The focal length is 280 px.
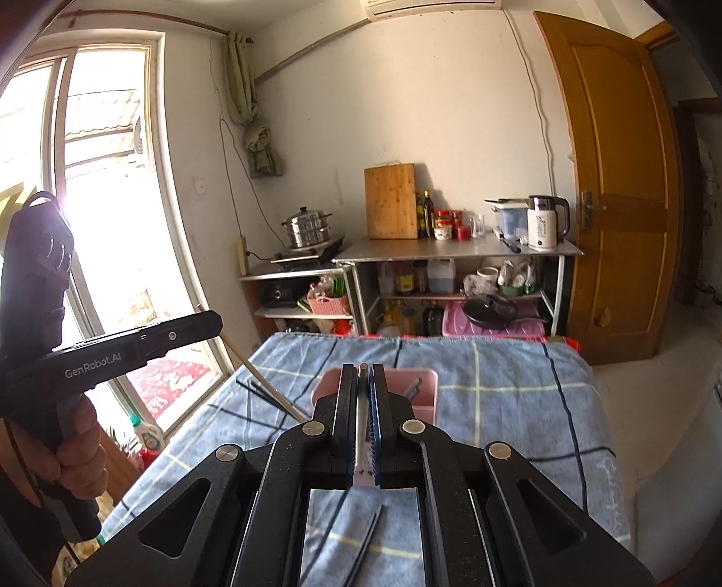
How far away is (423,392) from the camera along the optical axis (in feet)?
1.066

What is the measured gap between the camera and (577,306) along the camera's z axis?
1114mm

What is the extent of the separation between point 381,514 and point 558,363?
16.96 inches

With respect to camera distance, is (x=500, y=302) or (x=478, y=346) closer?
(x=478, y=346)

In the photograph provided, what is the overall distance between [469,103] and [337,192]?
3.257 ft

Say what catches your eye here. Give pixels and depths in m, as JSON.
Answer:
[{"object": "caddy", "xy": [420, 384], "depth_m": 0.325}, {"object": "blue checked cloth", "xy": [519, 407], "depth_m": 0.385}]

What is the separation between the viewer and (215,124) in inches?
49.09

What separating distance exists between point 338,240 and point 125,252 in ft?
8.843

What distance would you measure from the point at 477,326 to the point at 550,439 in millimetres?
1044

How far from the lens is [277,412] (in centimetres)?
48.3

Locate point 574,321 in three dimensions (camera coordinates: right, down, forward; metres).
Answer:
(1.145, 0.098, 1.151)

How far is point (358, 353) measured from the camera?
0.620m

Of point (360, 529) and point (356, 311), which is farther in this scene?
point (356, 311)

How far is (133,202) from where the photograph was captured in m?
1.940

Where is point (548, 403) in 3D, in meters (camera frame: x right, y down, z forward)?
(0.320, 0.170, 0.367)

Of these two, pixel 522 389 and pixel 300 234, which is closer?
pixel 522 389

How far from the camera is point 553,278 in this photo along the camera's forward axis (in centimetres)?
117.4

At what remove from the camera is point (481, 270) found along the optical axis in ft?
4.950
